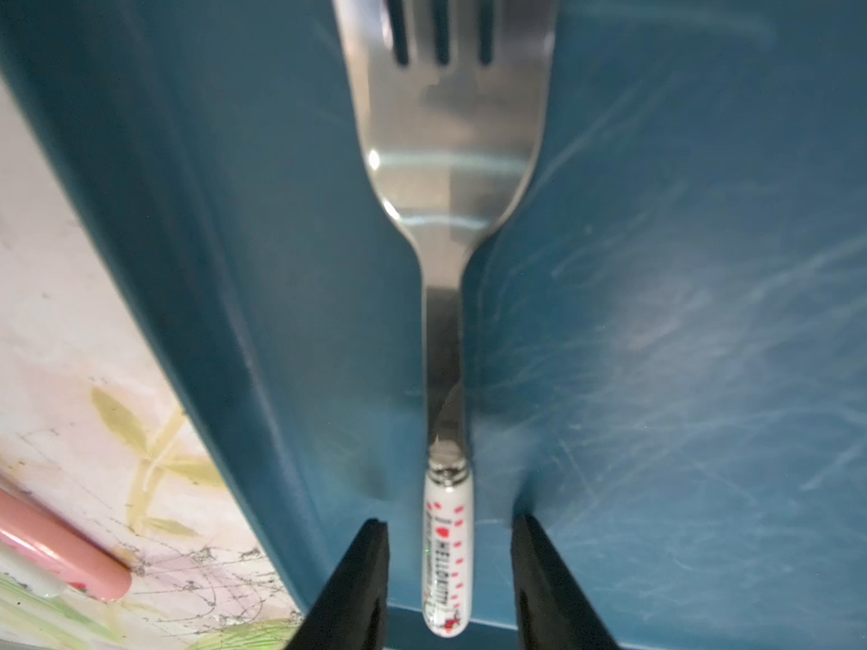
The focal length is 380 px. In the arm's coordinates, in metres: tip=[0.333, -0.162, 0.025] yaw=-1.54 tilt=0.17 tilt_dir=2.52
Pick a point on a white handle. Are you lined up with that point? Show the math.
White handle: at (447, 501)
Spot straight below the gripper: (452, 540)
Error right in the picture ~ 0.000 m
Error up in the picture ~ 0.020 m
Picture right, in the arm's axes = (cos(yaw), sin(yaw)) = (cos(-1.54), sin(-1.54)) = (0.031, -1.000)
Picture up, in the arm's axes = (-sin(yaw), cos(yaw)) = (1.000, 0.031)
Move = error right * picture right + error up * picture up = 0.000 * (0.031, -1.000) + 0.020 * (1.000, 0.031) = (0.020, 0.001) m
Goal = tip + move = (0.333, -0.162) + (0.020, 0.001) = (0.353, -0.161) m
Length of the move = sqrt(0.020**2 + 0.001**2) = 0.02002 m
Lined up (within 0.02 m)? 0.02002 >= 0.02, so no
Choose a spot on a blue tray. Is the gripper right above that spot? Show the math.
Blue tray: at (730, 287)
Spot straight below the gripper: (452, 540)
Error right in the picture ~ 0.041 m
Error up in the picture ~ 0.069 m
Picture right, in the arm's axes = (cos(yaw), sin(yaw)) = (cos(-1.54), sin(-1.54)) = (0.031, -1.000)
Picture up, in the arm's axes = (-sin(yaw), cos(yaw)) = (1.000, 0.031)
Move = error right * picture right + error up * picture up = 0.041 * (0.031, -1.000) + 0.069 * (1.000, 0.031) = (0.070, -0.039) m
Goal = tip + move = (0.333, -0.162) + (0.070, -0.039) = (0.403, -0.201) m
Length of the move = sqrt(0.070**2 + (-0.039)**2) = 0.080 m
Lined up (within 0.02 m)? 0.080 >= 0.02, so no
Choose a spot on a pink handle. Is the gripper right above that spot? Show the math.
Pink handle: at (30, 531)
Spot straight below the gripper: (452, 540)
Error right in the picture ~ -0.160 m
Error up in the picture ~ -0.042 m (measured parallel to the ground, though from here the point appears above the landing spot)
Picture right, in the arm's axes = (cos(yaw), sin(yaw)) = (cos(-1.54), sin(-1.54)) = (0.031, -1.000)
Picture up, in the arm's axes = (-sin(yaw), cos(yaw)) = (1.000, 0.031)
Move = error right * picture right + error up * picture up = -0.160 * (0.031, -1.000) + (-0.042) * (1.000, 0.031) = (-0.047, 0.159) m
Goal = tip + move = (0.333, -0.162) + (-0.047, 0.159) = (0.286, -0.003) m
Length of the move = sqrt((-0.047)**2 + 0.159**2) = 0.166 m
Lined up (within 0.02 m)? 0.166 >= 0.02, so no
